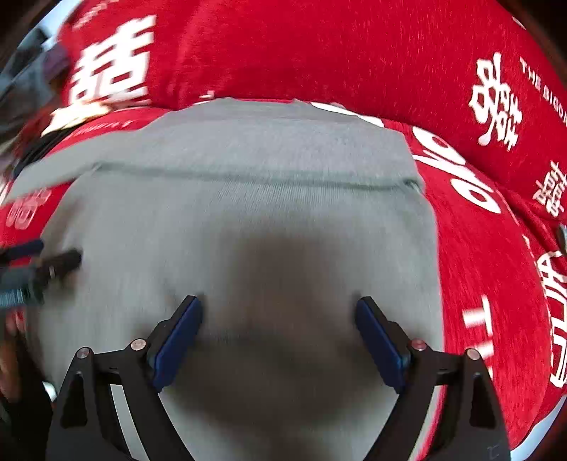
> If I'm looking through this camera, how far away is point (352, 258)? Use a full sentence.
Point (352, 258) has a depth from the camera of 14 centimetres.
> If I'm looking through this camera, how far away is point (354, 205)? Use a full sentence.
Point (354, 205) has a depth from the camera of 16 centimetres.
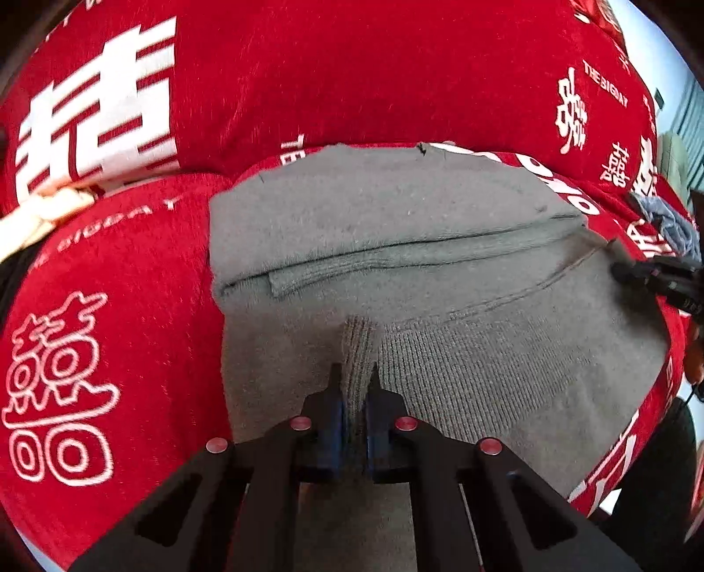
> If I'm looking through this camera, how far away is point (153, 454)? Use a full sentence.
Point (153, 454) has a depth from the camera of 13 centimetres.
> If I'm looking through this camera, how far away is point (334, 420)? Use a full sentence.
Point (334, 420) has a depth from the camera of 8 centimetres.
